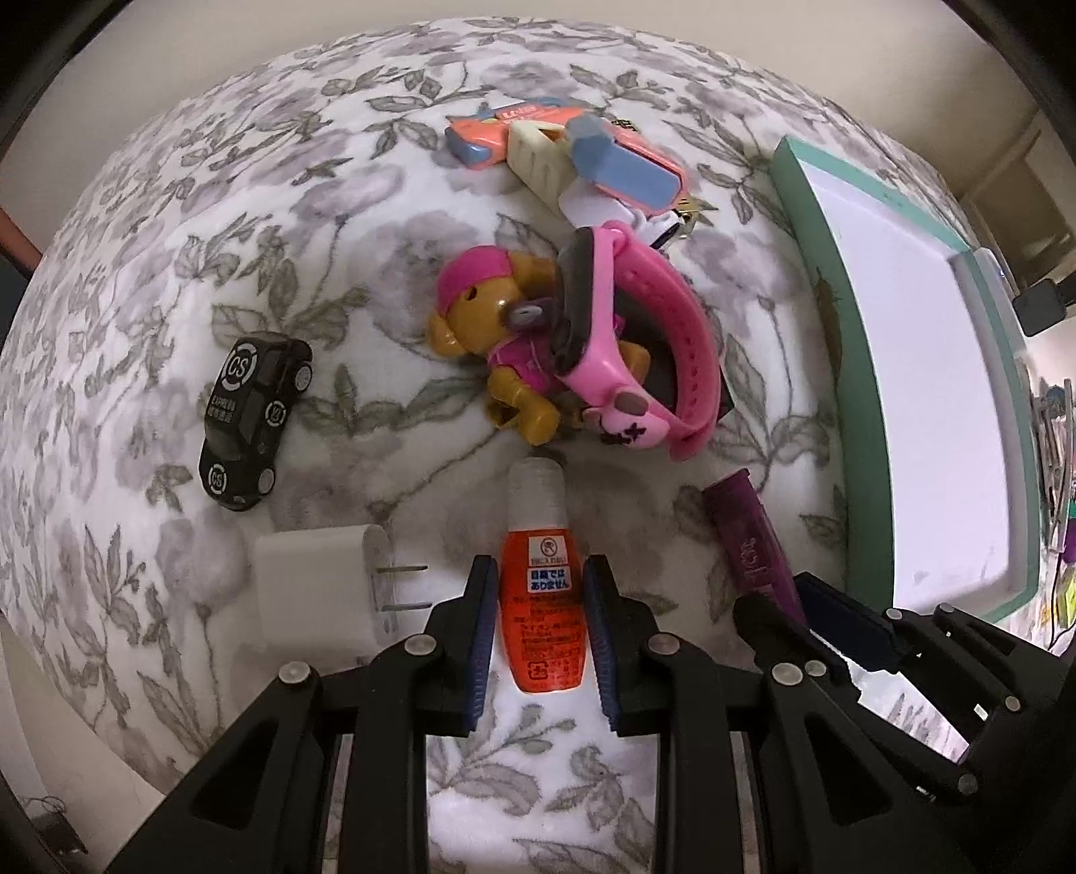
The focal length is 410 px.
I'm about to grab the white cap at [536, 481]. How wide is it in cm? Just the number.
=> 1.8
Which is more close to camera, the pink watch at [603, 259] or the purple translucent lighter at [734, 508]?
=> pink watch
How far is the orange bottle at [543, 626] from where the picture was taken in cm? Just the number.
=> 11.4
